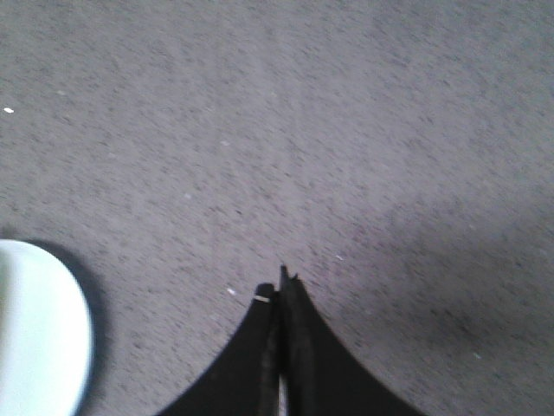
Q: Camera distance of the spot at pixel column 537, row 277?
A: approx. 0.290 m
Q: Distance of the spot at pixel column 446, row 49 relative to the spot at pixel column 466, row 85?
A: approx. 0.039 m
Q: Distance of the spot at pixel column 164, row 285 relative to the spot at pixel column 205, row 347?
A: approx. 0.056 m
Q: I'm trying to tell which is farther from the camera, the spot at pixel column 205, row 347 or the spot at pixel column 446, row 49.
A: the spot at pixel column 446, row 49
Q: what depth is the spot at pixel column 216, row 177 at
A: approx. 0.352 m
